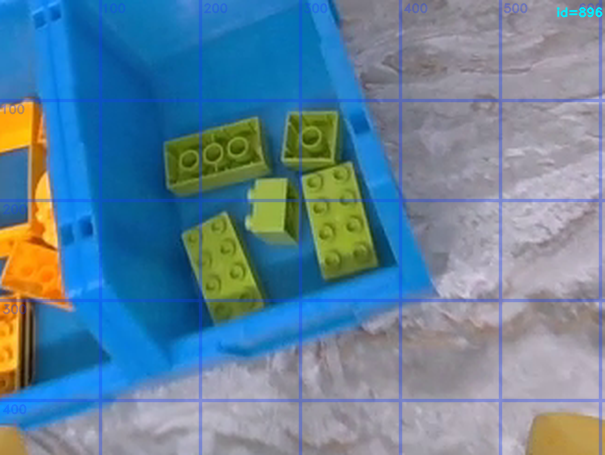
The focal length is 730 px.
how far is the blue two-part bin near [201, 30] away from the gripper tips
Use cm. My estimate: 41.8 centimeters.
